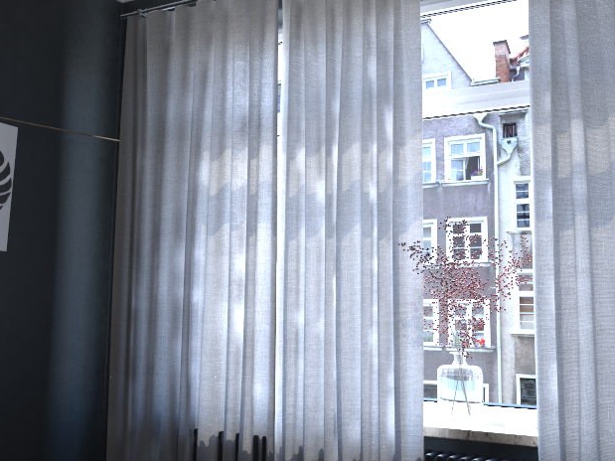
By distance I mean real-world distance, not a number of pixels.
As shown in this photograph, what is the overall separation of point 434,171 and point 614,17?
1.02 m

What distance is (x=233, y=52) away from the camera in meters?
4.09

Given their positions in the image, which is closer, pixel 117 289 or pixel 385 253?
pixel 385 253

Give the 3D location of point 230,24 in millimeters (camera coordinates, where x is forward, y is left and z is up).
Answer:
(4158, 364, 986)

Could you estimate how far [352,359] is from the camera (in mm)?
3617

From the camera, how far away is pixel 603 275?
3147 millimetres

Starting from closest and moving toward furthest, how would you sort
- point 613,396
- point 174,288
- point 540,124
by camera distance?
point 613,396, point 540,124, point 174,288

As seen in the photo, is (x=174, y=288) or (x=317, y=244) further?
(x=174, y=288)

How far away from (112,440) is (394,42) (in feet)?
7.46

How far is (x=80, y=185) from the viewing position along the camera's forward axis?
440 cm

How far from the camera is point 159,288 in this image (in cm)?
421

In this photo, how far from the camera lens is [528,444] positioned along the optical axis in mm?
3380

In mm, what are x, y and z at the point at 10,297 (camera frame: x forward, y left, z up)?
(3979, 1366, -311)

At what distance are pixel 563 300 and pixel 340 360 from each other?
91cm

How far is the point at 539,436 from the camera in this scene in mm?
3247

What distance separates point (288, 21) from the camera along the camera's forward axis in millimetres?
3953

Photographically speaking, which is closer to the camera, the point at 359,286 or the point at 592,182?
the point at 592,182

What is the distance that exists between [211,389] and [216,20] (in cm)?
173

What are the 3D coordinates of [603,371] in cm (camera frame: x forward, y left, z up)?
(312, -100, -48)

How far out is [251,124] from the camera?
13.0ft

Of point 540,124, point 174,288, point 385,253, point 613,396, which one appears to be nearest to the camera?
point 613,396

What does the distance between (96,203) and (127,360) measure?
844 mm

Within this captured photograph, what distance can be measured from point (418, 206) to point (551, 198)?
20.6 inches
